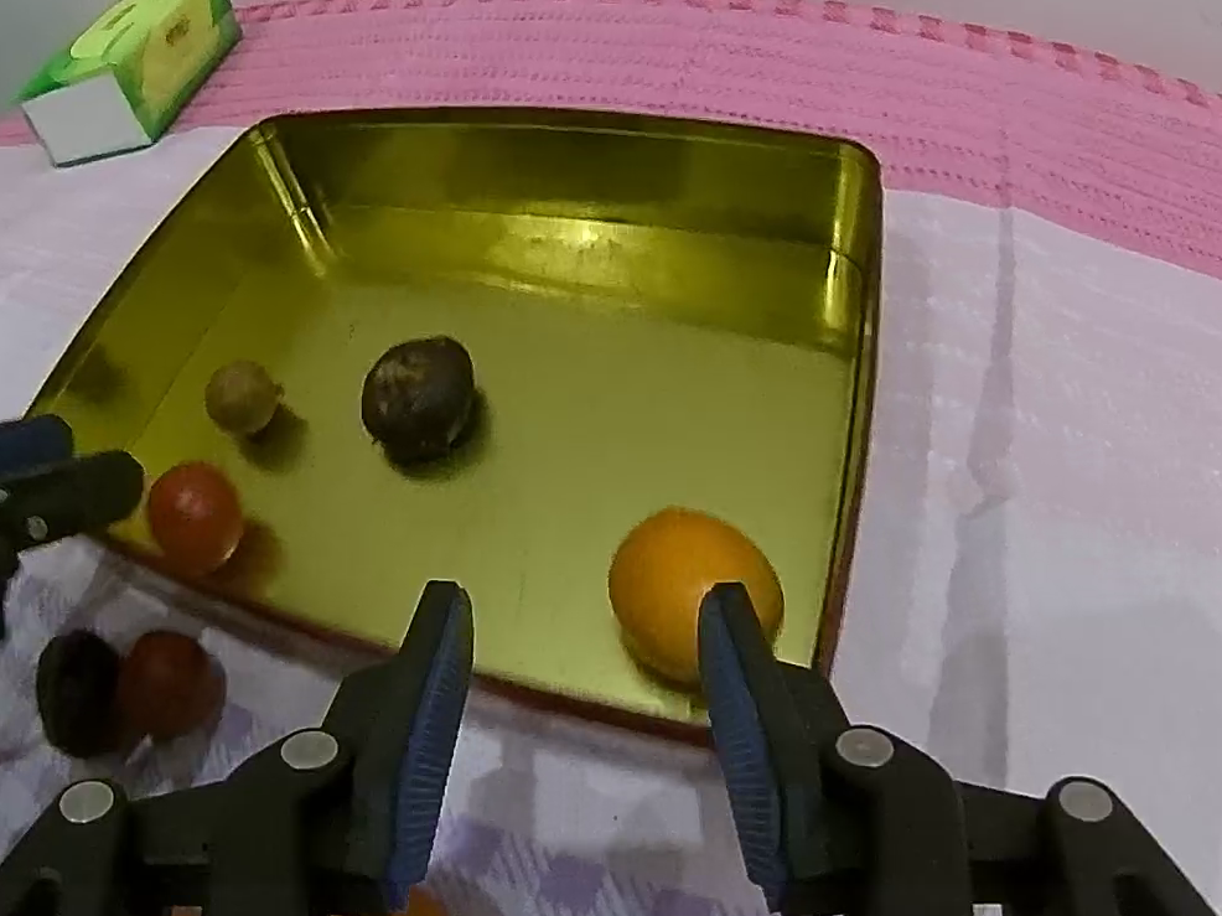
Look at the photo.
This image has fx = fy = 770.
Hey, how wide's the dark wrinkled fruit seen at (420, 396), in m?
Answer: 0.036 metres
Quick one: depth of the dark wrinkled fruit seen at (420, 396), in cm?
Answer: 21.4 centimetres
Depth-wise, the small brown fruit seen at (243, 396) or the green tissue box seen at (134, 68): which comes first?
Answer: the small brown fruit
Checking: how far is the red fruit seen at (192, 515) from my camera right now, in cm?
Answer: 19.7 centimetres
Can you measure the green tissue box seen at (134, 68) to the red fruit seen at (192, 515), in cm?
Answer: 31.2 centimetres
